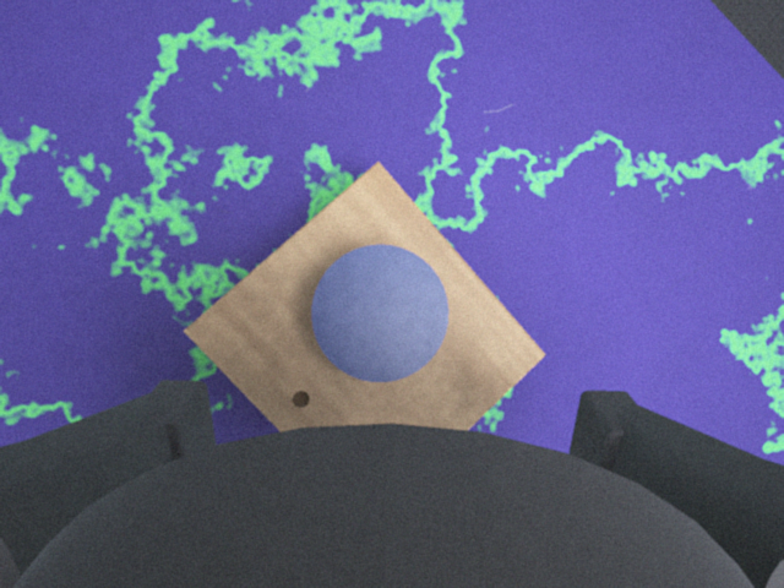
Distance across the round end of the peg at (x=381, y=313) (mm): 36
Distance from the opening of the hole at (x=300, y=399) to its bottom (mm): 5
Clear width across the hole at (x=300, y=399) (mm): 5
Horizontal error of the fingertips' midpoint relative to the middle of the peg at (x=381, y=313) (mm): 22
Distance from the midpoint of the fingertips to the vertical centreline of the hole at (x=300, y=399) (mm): 22
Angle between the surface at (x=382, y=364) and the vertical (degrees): 90
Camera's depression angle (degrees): 82
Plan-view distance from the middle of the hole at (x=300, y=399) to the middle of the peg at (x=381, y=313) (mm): 33
